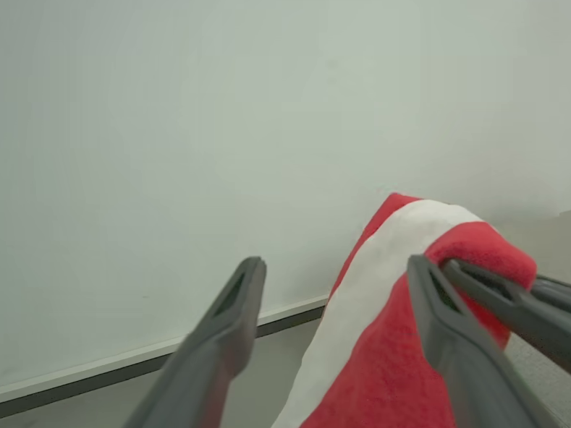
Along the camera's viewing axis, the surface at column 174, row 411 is 6.6cm out.
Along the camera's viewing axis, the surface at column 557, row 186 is 119.5cm out.
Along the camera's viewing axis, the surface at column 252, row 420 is 66.4cm out.
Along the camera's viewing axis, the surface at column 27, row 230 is 52.3cm out.
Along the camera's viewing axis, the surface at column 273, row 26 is 55.3cm out.
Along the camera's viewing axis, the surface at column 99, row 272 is 59.4cm out.
